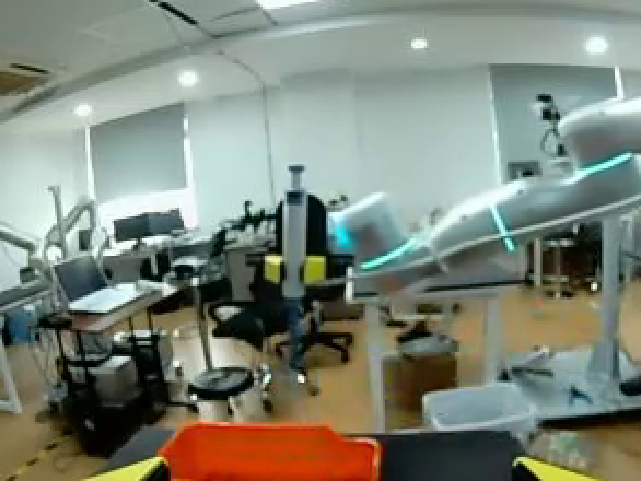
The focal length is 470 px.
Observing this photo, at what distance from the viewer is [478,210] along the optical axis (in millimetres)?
681

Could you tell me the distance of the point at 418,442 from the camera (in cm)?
68.2

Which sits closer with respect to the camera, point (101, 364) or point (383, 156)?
point (101, 364)

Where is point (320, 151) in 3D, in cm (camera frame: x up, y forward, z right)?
(100.1, 517.9, -0.3)

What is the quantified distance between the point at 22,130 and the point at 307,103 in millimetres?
3561

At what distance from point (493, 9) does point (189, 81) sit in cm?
310.0

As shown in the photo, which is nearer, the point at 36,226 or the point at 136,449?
the point at 136,449

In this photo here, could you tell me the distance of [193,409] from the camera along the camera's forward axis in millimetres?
2487

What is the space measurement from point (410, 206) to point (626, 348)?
2.96m

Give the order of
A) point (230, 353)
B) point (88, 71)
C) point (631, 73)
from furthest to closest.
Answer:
point (631, 73) > point (88, 71) > point (230, 353)

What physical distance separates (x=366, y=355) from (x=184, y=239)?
10.118 feet

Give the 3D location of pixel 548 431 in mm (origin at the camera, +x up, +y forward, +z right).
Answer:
(-834, 1766, 1018)

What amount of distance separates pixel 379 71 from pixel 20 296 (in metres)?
4.23

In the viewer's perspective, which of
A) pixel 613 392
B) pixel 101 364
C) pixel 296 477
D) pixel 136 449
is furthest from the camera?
pixel 101 364

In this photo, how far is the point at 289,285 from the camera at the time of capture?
499mm

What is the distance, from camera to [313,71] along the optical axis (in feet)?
16.50

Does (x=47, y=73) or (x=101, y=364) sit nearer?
(x=101, y=364)

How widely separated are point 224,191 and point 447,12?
337.4 cm

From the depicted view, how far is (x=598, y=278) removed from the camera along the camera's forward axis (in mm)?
4159

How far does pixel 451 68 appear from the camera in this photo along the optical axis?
4909 millimetres

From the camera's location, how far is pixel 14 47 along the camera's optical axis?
2.75 meters

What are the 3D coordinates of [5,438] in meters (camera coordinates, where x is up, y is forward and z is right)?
(-1.129, 2.157, -1.941)

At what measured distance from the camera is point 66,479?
177.8 centimetres
